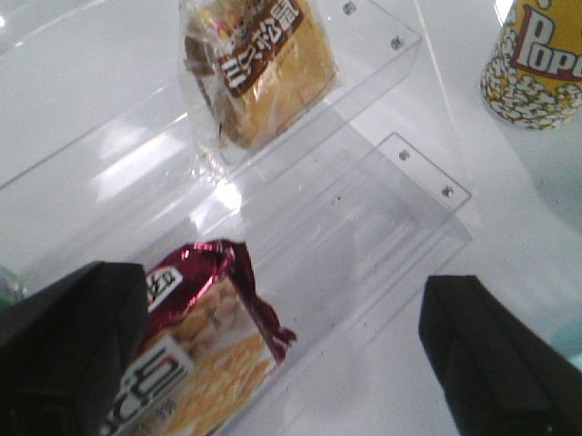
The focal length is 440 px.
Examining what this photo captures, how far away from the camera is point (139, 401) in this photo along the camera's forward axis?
0.20 m

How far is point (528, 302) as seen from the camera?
329 millimetres

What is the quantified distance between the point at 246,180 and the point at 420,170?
150mm

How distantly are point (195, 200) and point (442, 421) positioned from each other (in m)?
0.24

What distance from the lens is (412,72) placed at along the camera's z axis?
0.44 m

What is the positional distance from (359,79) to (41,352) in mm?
401

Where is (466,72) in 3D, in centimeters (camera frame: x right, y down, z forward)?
(17.0, -12.3, 43.8)

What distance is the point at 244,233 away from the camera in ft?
1.17

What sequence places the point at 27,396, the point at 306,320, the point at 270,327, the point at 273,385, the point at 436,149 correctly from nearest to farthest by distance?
the point at 27,396 < the point at 270,327 < the point at 273,385 < the point at 306,320 < the point at 436,149

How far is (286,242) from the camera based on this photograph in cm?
35.2

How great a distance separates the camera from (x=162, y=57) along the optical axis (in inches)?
17.61

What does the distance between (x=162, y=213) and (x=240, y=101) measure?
0.573ft

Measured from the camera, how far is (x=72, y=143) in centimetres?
39.7

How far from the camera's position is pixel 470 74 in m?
0.44

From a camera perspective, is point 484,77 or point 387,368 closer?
point 387,368

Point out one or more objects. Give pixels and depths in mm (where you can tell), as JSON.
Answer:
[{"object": "maroon-edged cracker packet", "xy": [205, 350], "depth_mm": 222}, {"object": "clear acrylic stepped shelf", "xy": [400, 196]}]

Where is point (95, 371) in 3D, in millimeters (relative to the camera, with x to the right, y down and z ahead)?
(-33, 29, 75)
